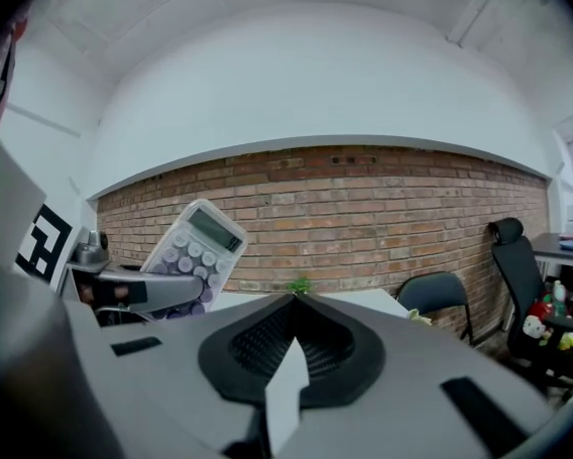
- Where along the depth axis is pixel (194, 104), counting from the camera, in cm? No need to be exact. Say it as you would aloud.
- Sixty centimetres.
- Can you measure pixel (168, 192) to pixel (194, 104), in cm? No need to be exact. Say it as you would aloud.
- Fifty-two centimetres.
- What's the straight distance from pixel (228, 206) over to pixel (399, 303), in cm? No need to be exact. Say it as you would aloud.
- Ninety-three centimetres.
